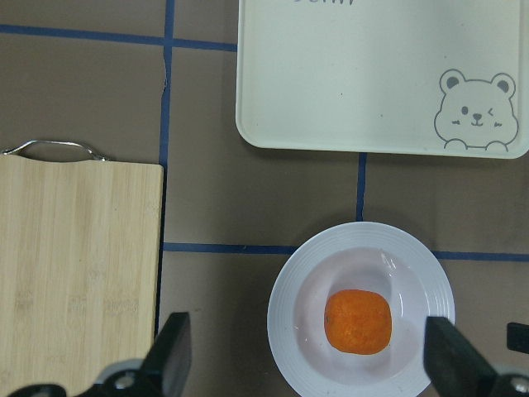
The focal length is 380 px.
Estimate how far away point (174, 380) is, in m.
0.13
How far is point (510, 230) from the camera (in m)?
0.49
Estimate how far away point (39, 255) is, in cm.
42.4
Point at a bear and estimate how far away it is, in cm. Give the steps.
Position in the image: (474, 117)
Edges: (475, 147), (478, 79)
Size in pixels = sqrt((478 - 475)^2 + (147 - 79)^2) = 68 px
Real size: about 8.7 cm
Distance from the camera = focal length * real size / size in pixels = 380 * 8.7 / 68 = 48.6 cm
